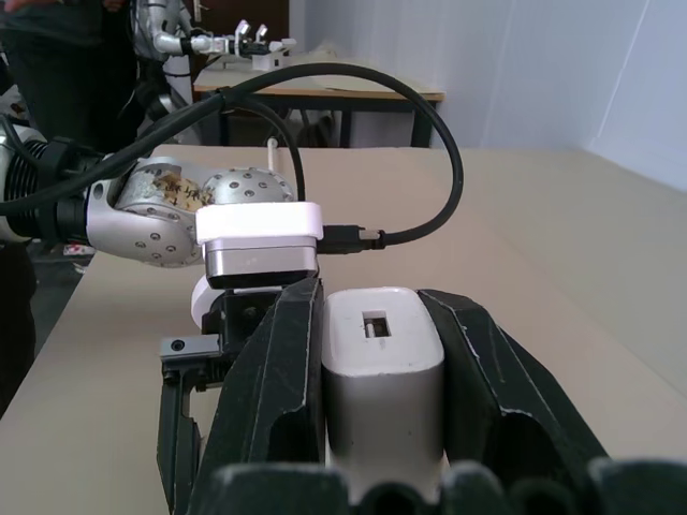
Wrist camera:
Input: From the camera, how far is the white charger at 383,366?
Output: Approximately 7.3cm.
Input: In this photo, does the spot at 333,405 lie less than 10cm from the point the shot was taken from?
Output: Yes.
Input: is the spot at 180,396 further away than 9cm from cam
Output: Yes.
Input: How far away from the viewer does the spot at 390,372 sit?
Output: Approximately 7.2cm.
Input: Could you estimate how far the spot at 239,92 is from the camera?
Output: Approximately 16.8cm.
